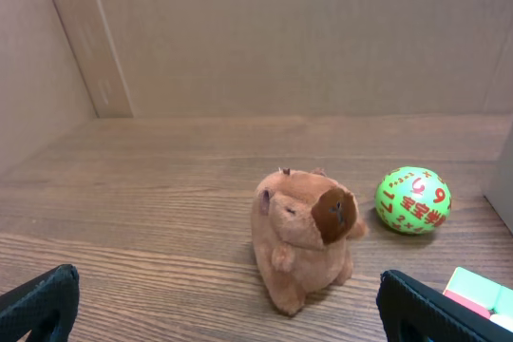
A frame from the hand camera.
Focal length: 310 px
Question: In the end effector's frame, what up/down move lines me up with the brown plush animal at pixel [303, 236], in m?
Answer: down 0.063 metres

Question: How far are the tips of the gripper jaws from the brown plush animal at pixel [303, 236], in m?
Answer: approximately 0.131 metres

